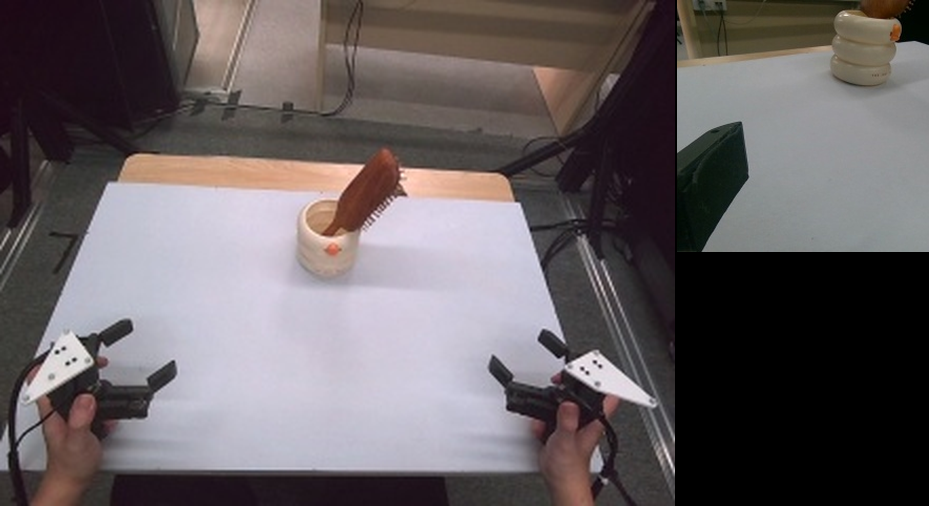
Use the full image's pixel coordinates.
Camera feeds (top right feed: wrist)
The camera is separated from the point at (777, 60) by 44.3 cm.
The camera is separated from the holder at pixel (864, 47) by 32.2 cm.
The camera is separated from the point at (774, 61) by 43.8 cm.
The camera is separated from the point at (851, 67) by 34.3 cm.
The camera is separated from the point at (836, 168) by 20.2 cm.
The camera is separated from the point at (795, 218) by 16.1 cm.
